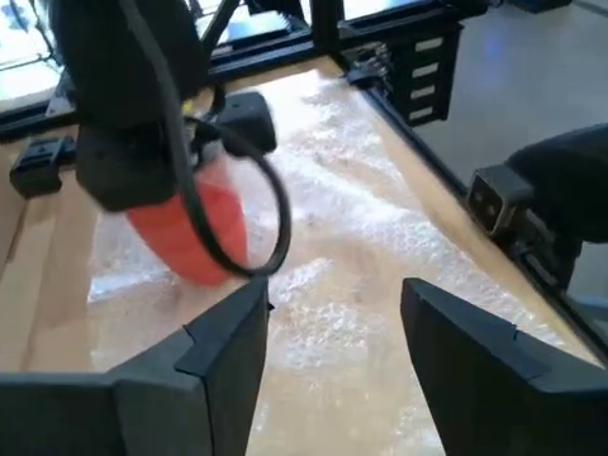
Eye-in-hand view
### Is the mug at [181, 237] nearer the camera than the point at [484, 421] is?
no

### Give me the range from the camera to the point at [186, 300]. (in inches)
Looks like 14.4 inches.

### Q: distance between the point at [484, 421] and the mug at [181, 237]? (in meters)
My estimate is 0.267 meters.

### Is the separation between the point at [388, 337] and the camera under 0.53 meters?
yes

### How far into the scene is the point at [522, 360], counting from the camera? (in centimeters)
Somewhere near 6.4 centimeters.

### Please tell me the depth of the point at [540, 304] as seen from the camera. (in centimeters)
It's about 31.5 centimeters away.

